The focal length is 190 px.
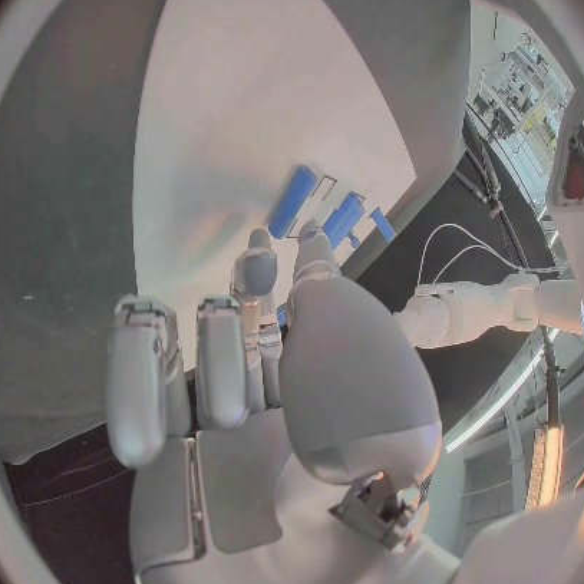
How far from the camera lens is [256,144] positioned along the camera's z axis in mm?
92

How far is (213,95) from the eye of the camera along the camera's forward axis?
61 mm

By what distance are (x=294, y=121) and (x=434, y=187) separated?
59.1cm

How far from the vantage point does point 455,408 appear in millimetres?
778

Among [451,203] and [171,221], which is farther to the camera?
[451,203]

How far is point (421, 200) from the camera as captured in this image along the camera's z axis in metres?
0.466

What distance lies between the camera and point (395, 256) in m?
0.693

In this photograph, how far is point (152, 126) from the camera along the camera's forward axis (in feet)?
0.179

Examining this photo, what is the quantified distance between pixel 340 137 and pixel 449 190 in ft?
2.362

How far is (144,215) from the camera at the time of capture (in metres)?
0.079

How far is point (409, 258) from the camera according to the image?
65.8 centimetres

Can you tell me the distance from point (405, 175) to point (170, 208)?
12.34 inches

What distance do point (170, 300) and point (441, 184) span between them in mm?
769

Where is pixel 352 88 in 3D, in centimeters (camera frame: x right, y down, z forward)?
(3.8, -10.4, 9.3)

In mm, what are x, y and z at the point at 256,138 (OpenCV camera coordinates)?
(-19, -66, 90)

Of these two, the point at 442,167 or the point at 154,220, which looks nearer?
the point at 154,220

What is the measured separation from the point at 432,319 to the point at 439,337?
3.6cm

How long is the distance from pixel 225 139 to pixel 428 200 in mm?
712

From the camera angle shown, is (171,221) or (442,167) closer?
(171,221)

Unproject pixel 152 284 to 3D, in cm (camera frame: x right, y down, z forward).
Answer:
(-9.8, -0.4, 11.6)

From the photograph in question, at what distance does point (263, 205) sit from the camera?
0.436 feet

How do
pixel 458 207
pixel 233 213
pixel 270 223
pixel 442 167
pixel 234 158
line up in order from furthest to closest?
pixel 458 207 > pixel 442 167 > pixel 270 223 > pixel 233 213 > pixel 234 158

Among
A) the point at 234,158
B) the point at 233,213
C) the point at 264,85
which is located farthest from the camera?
the point at 233,213
